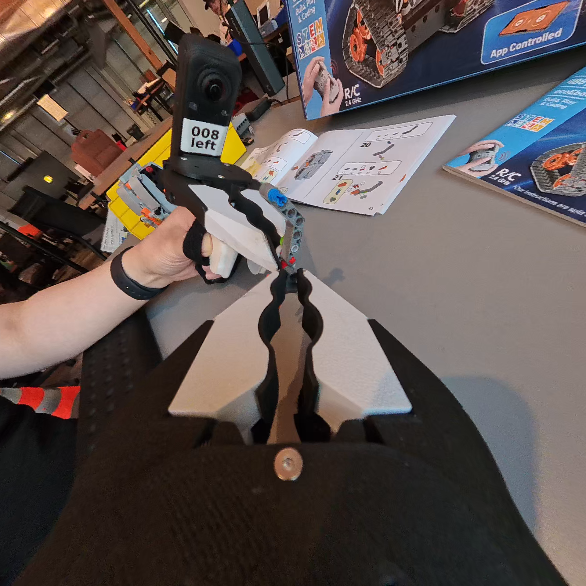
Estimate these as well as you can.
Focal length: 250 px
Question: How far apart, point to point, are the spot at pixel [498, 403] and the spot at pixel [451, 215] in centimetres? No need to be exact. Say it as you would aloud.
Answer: Twelve centimetres.

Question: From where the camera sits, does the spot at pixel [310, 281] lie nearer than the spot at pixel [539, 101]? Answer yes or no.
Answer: Yes.

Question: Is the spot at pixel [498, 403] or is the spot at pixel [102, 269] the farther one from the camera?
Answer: The spot at pixel [102, 269].

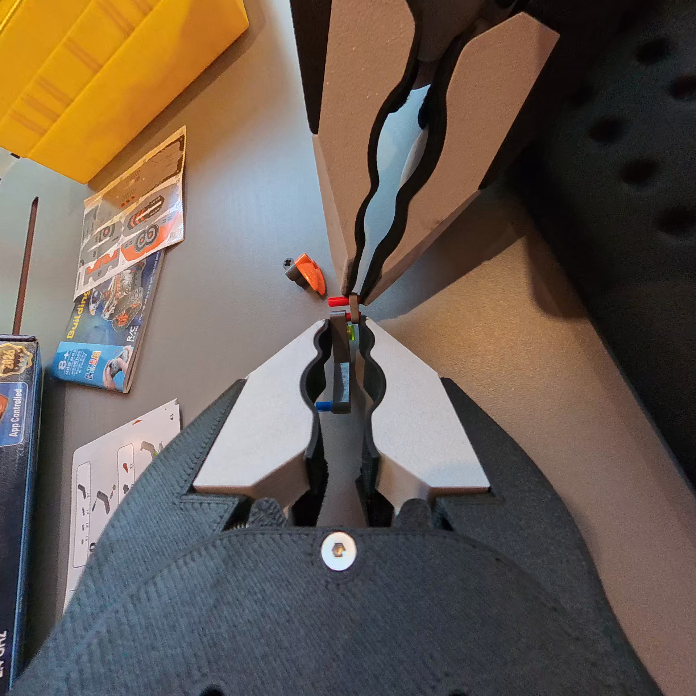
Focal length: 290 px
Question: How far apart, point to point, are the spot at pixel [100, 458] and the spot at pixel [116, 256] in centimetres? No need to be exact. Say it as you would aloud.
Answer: Eighteen centimetres.

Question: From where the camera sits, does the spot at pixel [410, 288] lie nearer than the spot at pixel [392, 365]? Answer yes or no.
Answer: No.

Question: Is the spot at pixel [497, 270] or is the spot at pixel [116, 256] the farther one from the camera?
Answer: The spot at pixel [116, 256].

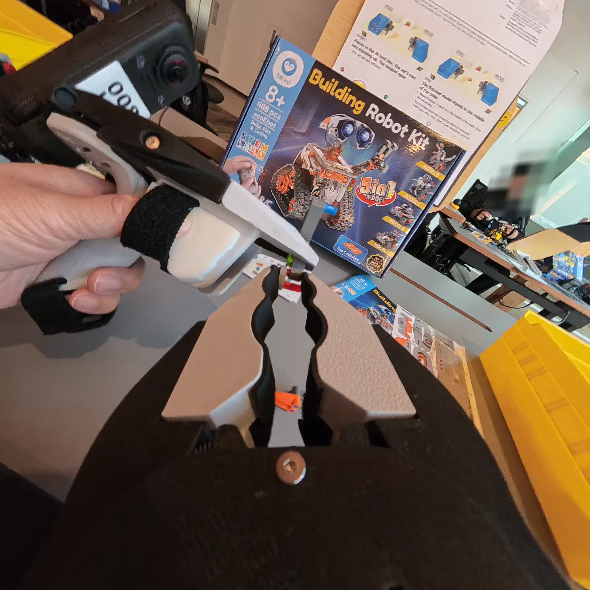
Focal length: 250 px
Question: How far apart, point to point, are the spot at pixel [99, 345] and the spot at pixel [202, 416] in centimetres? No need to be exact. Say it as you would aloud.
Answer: Seventeen centimetres.

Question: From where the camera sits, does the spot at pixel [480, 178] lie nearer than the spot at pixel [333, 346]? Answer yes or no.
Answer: No.

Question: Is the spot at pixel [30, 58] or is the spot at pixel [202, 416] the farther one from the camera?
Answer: The spot at pixel [30, 58].

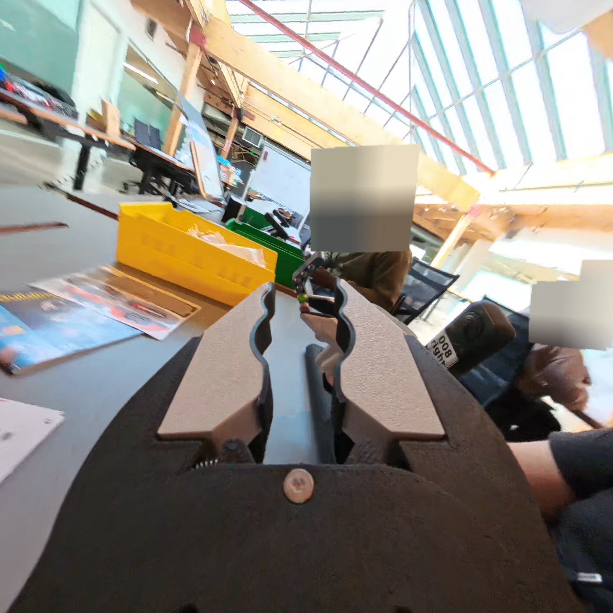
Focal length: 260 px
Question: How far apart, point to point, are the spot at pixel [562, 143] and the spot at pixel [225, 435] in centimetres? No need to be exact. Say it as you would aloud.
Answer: Seven hundred fifty centimetres.

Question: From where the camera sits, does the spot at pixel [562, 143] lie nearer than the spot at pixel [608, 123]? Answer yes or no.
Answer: No.

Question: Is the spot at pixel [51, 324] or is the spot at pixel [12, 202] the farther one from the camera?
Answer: The spot at pixel [12, 202].

